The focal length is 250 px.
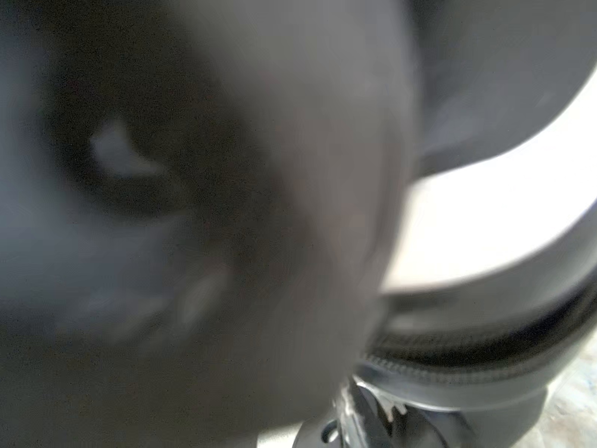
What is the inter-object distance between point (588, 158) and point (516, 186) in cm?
1.5

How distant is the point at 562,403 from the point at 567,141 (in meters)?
0.158

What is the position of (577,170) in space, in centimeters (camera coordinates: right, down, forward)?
(6.7, -1.2, 6.3)

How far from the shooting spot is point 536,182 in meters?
0.065

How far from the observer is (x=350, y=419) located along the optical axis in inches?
2.80

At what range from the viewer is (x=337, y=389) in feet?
0.238

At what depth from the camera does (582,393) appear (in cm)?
13.7

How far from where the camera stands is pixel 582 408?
0.133 m

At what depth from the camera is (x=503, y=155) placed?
64 millimetres

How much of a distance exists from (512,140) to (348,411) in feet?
0.261

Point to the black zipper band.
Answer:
[489, 348]

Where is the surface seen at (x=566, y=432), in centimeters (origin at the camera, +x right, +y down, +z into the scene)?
(14.0, 10.2, 12.8)

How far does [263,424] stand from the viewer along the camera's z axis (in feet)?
0.206

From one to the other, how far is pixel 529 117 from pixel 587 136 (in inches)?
0.56

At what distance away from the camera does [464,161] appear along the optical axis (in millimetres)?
65
